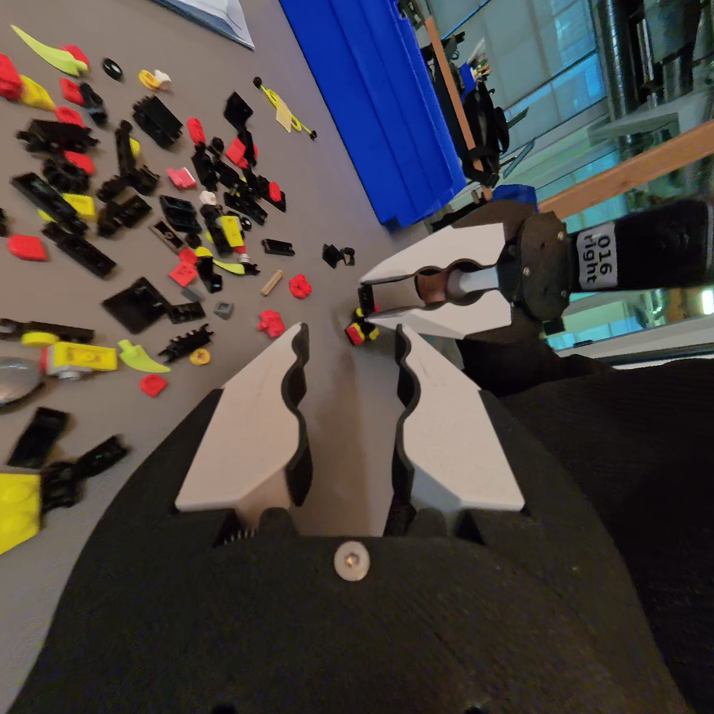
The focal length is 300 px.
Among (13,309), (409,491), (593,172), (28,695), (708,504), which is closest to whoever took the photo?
(28,695)

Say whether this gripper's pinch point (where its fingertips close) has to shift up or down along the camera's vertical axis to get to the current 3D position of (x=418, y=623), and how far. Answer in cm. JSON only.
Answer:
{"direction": "down", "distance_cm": 5.3}

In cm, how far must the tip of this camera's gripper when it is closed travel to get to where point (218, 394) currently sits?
7.9

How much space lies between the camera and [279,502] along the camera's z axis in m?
0.069

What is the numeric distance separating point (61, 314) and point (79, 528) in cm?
7.2

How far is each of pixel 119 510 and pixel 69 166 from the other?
0.431ft

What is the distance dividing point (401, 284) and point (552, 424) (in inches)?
8.71

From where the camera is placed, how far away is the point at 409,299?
0.385 metres

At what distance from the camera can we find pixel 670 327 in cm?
237.6

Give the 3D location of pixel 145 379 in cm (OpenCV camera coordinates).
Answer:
(-8.4, 0.9, 11.9)

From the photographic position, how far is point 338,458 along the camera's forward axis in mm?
205

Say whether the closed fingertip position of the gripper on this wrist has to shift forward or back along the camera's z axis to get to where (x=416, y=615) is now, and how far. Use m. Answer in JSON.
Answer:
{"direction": "back", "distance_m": 0.108}

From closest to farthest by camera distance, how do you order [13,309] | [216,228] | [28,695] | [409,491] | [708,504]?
[28,695]
[409,491]
[13,309]
[216,228]
[708,504]

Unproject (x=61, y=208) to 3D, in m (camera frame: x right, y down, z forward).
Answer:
(-0.108, -0.054, 0.110)

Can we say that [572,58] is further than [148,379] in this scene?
Yes

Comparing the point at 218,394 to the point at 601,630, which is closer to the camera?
the point at 601,630

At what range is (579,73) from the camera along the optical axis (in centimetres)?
486.1

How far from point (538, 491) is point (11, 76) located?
0.689 ft

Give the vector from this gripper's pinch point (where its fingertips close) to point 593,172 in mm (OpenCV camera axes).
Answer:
(3731, -2895, 4577)

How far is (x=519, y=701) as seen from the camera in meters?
0.037

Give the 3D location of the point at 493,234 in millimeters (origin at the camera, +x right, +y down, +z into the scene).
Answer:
(86, -78, 190)

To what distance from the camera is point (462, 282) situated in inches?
8.83

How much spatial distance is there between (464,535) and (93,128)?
0.684ft

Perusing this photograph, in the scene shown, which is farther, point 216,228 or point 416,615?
point 216,228

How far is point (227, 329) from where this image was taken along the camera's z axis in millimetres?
160

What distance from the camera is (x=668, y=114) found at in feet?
9.682

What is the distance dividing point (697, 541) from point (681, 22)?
5.579 meters
